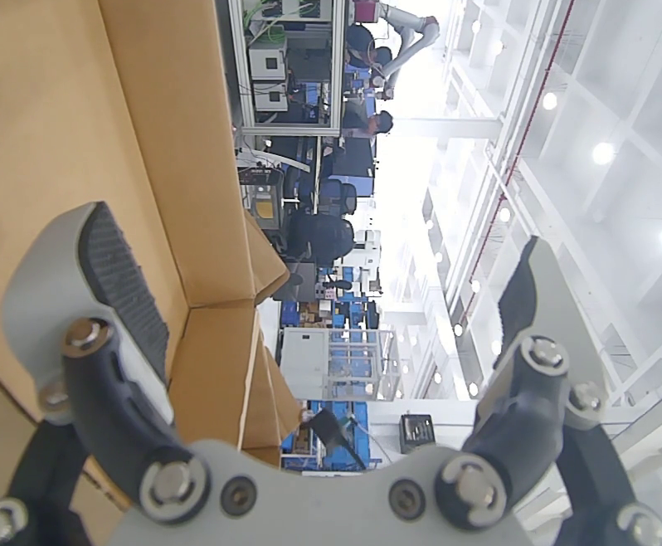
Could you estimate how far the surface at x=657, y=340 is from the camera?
Roughly 2.58 m.

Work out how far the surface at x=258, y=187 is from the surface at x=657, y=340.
It comes to 2.94 m.

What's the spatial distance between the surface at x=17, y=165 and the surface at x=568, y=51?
~4.17 m

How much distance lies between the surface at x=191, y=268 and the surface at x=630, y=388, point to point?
It's about 3.23 m.

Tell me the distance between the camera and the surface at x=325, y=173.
I'd estimate 3.39 m.

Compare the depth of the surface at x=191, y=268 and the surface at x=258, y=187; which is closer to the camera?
The closer one is the surface at x=191, y=268.

